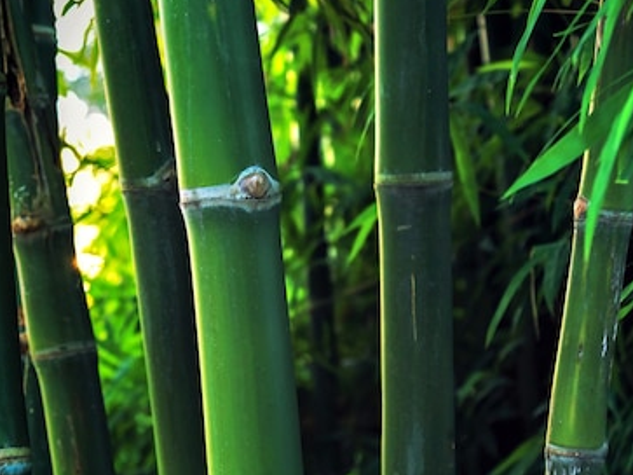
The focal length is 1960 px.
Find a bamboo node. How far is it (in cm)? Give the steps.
Pixel: (236, 192)
Endpoints: (182, 201), (279, 187)
Size in the image = sqrt((279 - 182)^2 + (201 - 187)^2) = 98 px
True size ≈ 9.2 cm
Distance = focal length * true size / size in the image = 1960 * 9.2 / 98 = 184.0 cm
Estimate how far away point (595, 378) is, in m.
1.957
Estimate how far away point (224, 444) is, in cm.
185.9
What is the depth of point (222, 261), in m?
1.842
